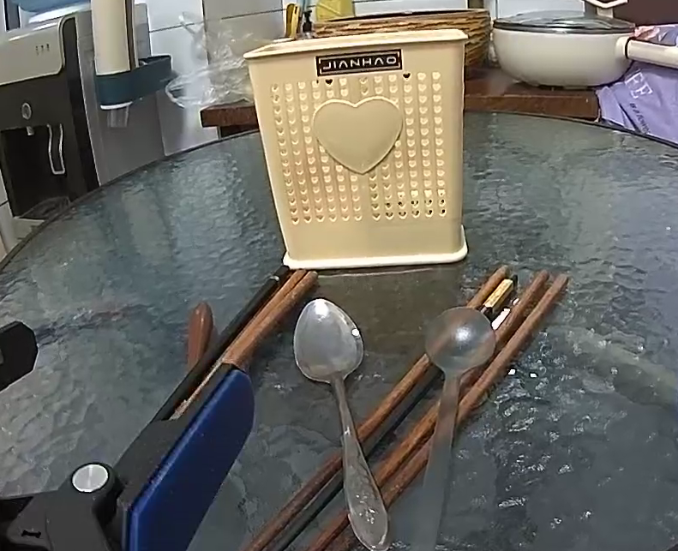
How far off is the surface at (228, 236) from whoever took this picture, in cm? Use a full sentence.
The surface at (228, 236) sits 45.7 cm from the camera.
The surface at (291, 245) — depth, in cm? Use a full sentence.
Looking through the camera, the surface at (291, 245) is about 38.5 cm away.
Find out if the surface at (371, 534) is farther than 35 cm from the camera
no
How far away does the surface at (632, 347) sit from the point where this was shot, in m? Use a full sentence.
Along the camera's viewing axis, the surface at (632, 347) is 0.253 m out.
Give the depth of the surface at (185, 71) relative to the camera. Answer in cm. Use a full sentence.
The surface at (185, 71) appears at a camera distance of 108.4 cm.
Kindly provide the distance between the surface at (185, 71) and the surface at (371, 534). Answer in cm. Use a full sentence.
The Euclidean distance from the surface at (185, 71) to the surface at (371, 534) measures 110.9 cm.
